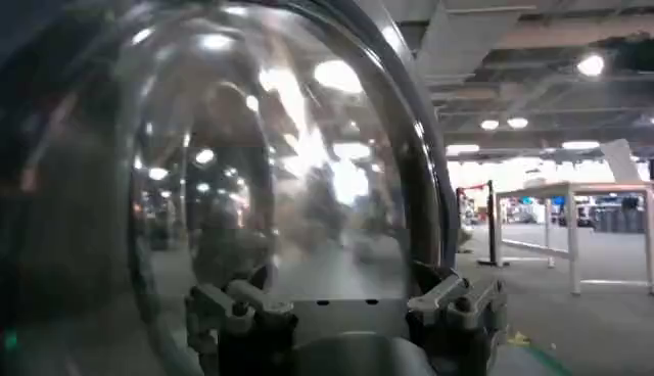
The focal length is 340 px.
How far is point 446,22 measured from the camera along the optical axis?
501.8cm

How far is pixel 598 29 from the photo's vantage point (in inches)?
233.04

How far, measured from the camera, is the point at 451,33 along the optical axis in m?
5.276
